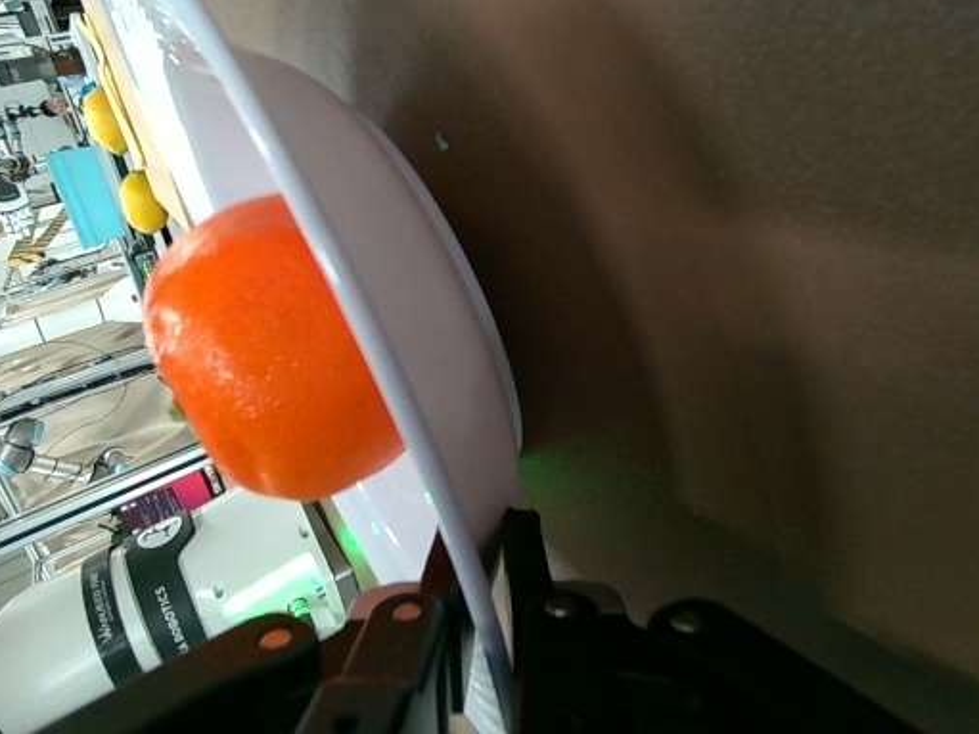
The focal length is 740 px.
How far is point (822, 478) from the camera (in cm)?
9.9
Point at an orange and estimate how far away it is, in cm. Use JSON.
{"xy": [253, 345], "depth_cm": 13.6}
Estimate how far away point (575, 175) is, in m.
0.12
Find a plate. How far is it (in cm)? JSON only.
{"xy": [449, 399], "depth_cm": 11.8}
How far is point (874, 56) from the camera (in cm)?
7.3
